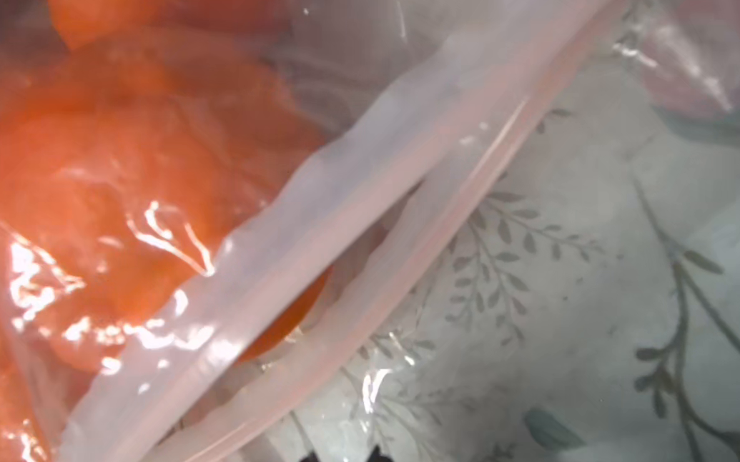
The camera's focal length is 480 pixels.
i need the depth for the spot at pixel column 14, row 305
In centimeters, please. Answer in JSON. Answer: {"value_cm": 8.6}
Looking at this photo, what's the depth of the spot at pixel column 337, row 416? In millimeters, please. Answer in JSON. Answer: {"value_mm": 132}
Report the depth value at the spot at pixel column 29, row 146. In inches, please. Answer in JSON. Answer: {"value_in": 3.2}
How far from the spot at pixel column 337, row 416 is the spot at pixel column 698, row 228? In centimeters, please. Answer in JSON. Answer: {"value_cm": 9.6}
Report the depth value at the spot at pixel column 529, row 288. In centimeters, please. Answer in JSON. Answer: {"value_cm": 11.7}
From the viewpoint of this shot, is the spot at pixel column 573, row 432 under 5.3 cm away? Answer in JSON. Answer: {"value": false}
